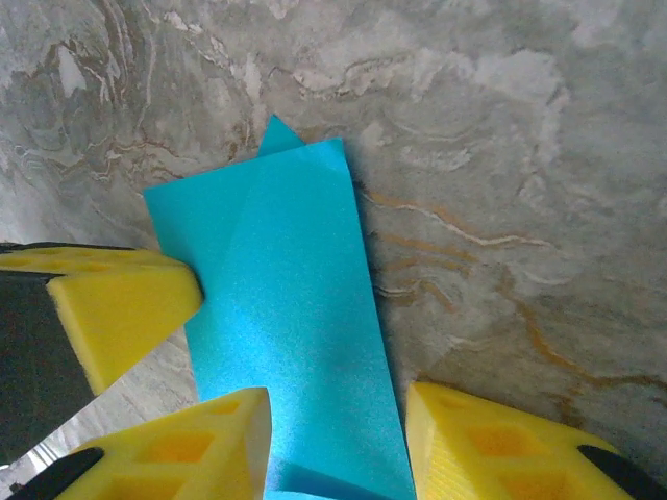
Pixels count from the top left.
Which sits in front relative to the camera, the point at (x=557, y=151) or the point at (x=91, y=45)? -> the point at (x=557, y=151)
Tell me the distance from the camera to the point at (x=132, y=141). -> 0.140 m
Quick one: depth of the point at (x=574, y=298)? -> 0.066 m
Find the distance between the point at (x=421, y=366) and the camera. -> 0.090 m
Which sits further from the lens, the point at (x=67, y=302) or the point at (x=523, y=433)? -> the point at (x=67, y=302)
